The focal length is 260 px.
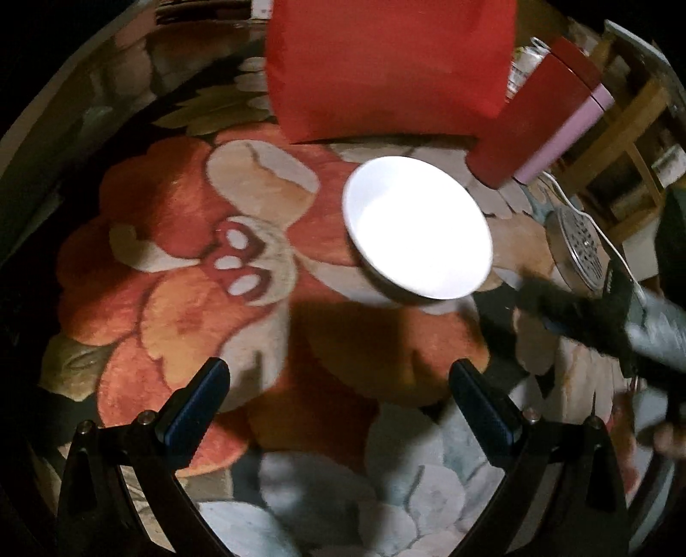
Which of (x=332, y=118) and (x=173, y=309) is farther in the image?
(x=332, y=118)

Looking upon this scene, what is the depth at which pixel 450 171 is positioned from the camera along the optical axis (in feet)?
0.88

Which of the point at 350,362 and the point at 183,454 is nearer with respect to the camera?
the point at 183,454

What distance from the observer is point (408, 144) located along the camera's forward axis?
0.27 metres

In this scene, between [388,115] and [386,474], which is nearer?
[386,474]

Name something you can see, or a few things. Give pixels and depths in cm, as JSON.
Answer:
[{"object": "red tumbler", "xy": [527, 115], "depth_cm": 17.7}, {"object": "floral rug", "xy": [180, 309], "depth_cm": 15.6}]

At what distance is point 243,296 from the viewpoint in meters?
0.17

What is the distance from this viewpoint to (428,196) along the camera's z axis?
0.616ft

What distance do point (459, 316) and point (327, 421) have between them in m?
0.13

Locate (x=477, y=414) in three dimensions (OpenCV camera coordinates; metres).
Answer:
(0.050, 0.047, 0.080)

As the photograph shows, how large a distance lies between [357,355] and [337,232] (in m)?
0.10

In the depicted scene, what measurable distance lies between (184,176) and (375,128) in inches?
7.34

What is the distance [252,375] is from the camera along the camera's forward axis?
155 mm

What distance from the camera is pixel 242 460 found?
0.13m

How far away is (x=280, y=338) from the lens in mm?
167

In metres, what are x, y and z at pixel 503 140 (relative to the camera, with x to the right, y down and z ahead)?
(0.180, -0.162, 0.220)

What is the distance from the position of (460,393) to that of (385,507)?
125mm

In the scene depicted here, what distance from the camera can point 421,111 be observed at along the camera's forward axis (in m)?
0.21
